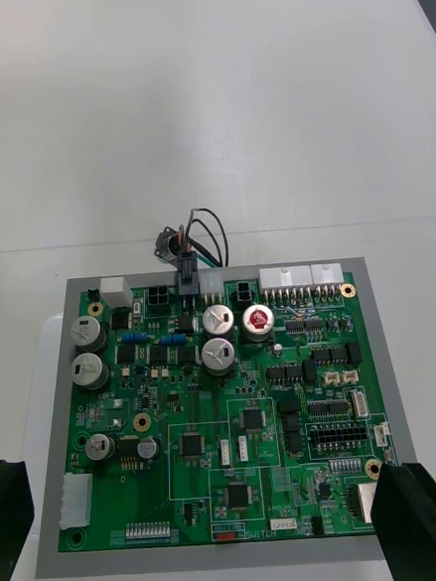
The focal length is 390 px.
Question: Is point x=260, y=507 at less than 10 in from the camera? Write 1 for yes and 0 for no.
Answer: 1

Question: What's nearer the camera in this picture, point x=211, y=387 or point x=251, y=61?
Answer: Point x=211, y=387.

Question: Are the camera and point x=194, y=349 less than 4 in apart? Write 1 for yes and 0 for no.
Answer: 0

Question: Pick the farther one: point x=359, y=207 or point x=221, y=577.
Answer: Point x=359, y=207.

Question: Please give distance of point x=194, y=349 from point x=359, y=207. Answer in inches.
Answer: Approximately 12.0 in.

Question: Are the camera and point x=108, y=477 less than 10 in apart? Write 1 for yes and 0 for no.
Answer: 1

